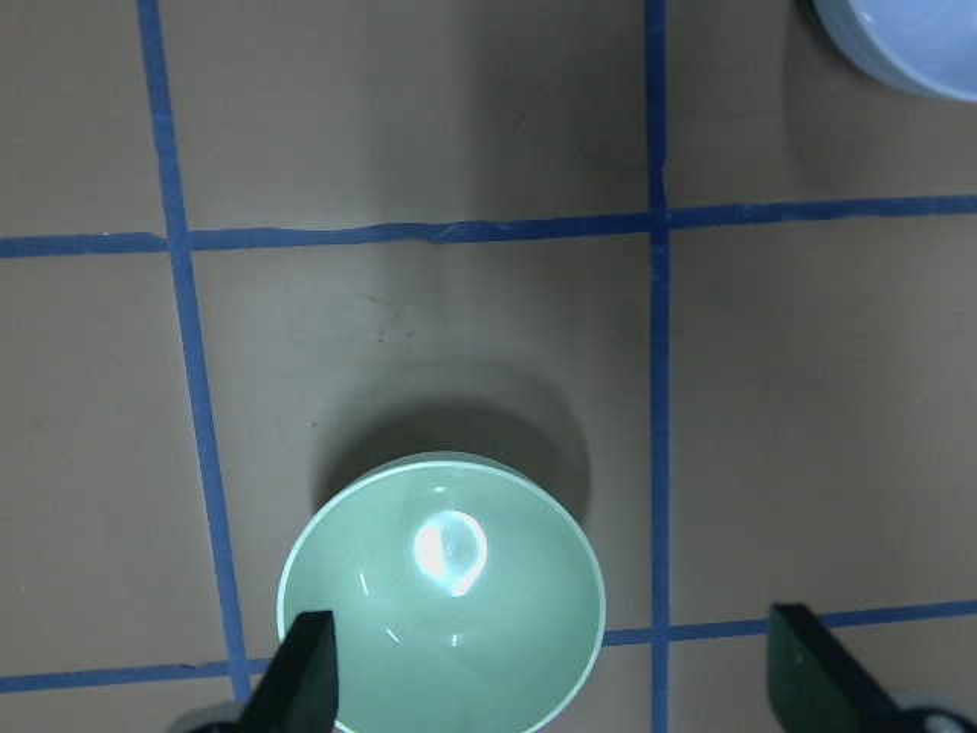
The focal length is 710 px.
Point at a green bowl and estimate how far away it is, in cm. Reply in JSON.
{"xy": [460, 581], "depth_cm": 38.7}
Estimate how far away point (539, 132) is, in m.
0.35
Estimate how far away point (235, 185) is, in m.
0.34
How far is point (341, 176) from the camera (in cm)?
34.7
